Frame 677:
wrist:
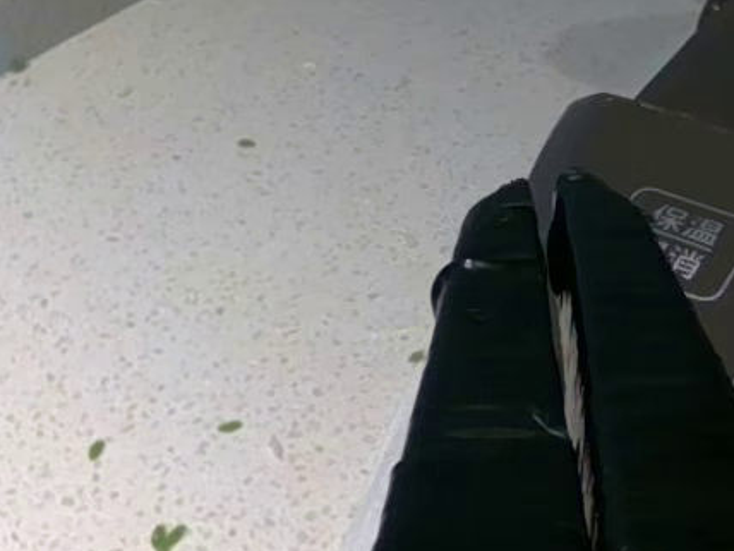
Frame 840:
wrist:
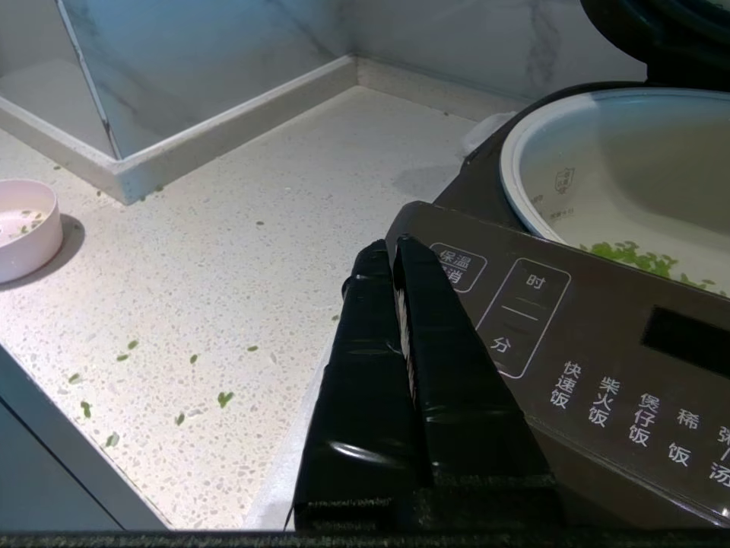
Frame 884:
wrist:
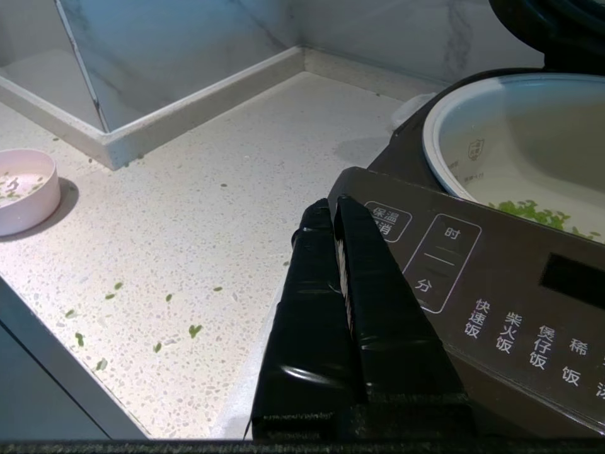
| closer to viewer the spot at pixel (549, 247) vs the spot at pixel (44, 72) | The spot at pixel (549, 247). |
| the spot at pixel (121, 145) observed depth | 21.7 in. |
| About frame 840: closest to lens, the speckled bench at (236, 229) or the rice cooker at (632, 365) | The rice cooker. |
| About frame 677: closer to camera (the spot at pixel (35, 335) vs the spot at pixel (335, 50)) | The spot at pixel (35, 335). |
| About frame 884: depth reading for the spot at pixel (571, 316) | 5.6 in. |
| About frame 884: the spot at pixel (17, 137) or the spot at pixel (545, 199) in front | The spot at pixel (545, 199). |
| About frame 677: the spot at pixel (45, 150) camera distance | 21.3 in. |
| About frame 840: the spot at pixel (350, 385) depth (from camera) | 3.4 in. |
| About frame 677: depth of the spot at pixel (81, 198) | 20.2 in. |
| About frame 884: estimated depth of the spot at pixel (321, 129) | 24.7 in. |
